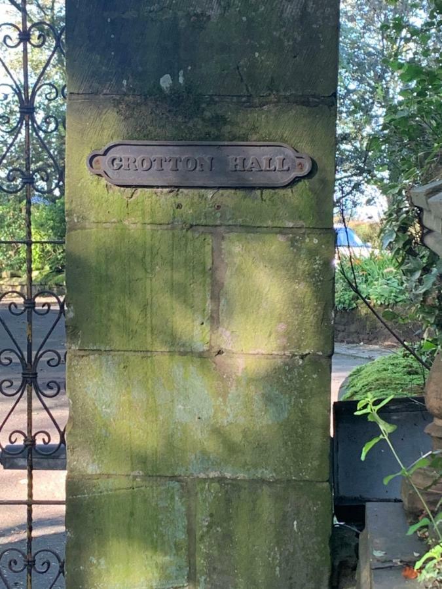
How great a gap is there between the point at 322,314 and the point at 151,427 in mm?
647

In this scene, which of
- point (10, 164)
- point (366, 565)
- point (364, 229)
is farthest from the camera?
point (364, 229)

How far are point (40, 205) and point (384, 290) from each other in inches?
210

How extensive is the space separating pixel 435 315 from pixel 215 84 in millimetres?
1390

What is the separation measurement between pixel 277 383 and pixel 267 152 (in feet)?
2.34

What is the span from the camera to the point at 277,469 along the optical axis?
6.64ft

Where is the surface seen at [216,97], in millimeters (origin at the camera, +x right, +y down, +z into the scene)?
(-14, -600, 1960)

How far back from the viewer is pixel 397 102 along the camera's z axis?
3598mm

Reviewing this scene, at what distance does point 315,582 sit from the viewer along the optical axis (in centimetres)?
203

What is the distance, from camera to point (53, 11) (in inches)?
109

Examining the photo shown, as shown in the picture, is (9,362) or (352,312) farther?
(352,312)

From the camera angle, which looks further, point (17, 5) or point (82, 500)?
point (17, 5)

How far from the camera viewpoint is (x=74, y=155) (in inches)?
78.7

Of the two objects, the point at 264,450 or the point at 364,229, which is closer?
the point at 264,450

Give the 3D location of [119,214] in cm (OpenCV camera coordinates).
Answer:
(-32, -25, 200)

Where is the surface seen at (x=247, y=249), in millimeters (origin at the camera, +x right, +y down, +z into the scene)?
(83, -141, 1987)

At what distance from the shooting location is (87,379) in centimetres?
204

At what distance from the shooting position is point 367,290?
35.7 feet

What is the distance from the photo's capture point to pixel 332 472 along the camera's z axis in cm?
223

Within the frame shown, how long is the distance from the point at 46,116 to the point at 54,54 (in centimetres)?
26

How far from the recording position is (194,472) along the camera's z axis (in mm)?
2041

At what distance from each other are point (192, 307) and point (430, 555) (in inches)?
37.6

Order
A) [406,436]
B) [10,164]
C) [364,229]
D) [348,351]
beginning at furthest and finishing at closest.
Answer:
[364,229] > [348,351] > [10,164] > [406,436]
